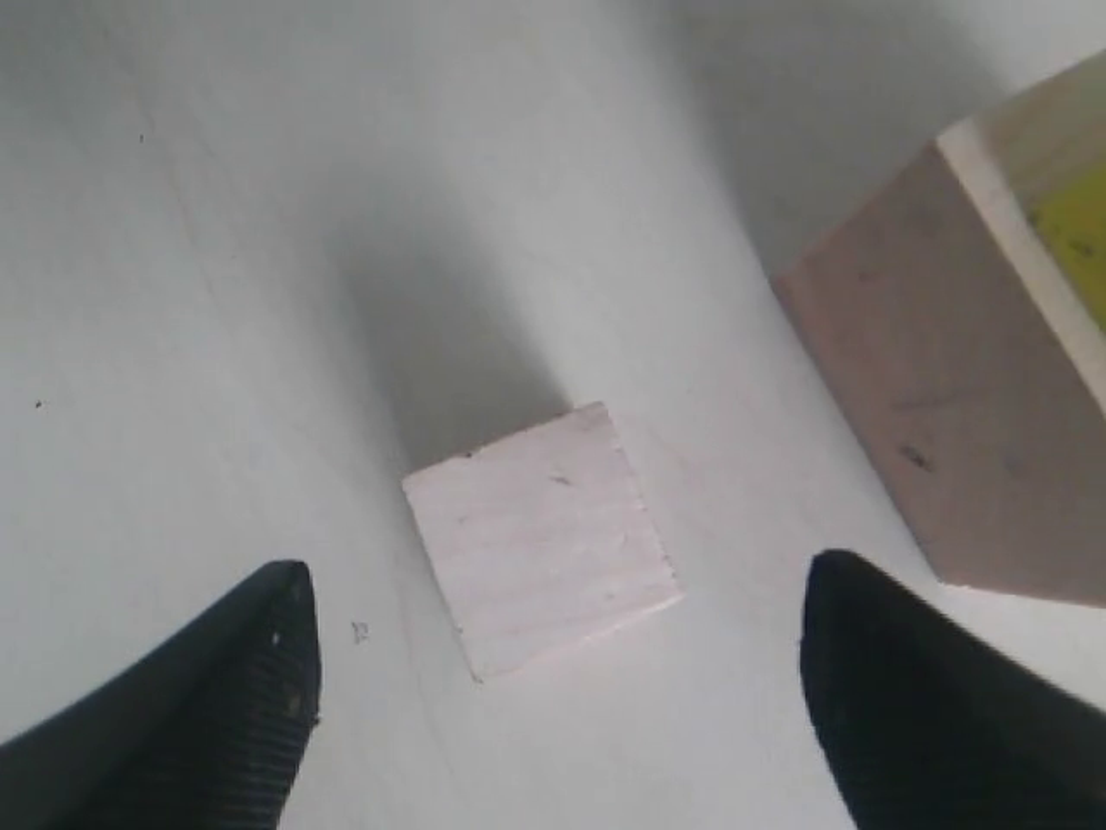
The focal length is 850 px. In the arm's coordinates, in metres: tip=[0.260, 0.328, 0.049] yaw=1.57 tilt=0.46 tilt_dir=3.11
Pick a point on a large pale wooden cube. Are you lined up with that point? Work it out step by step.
Large pale wooden cube: pixel (543, 545)
Spot straight below the gripper: (552, 587)
Offset right in the image: about -0.002 m
Offset up in the image: about 0.008 m
Image right, in the arm's axes = (cos(yaw), sin(yaw)) = (cos(1.57), sin(1.57)) = (0.001, 1.000)
Image up, in the arm's axes = (-sin(yaw), cos(yaw)) = (-1.000, 0.001)
Move = offset right * image right + offset up * image up = -0.002 * (0.001, 1.000) + 0.008 * (-1.000, 0.001) = (-0.008, -0.002) m
Target = tip + move = (0.260, 0.328) + (-0.008, -0.002) = (0.252, 0.326) m
Distance to move = sqrt((-0.008)^2 + (-0.002)^2) = 0.008 m
Lined up (within 0.02 m)? 0.008 < 0.02, so yes
